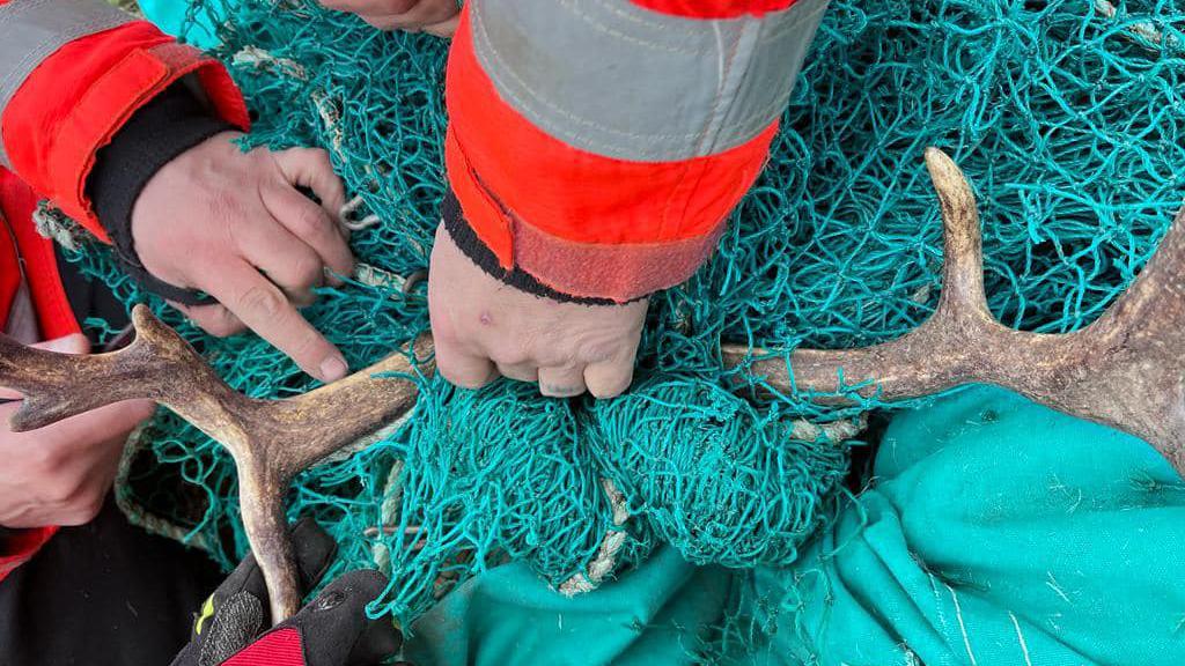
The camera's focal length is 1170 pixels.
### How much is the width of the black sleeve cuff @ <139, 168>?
Roughly 0.087 m.

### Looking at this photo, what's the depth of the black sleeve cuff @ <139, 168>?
About 0.537 m.

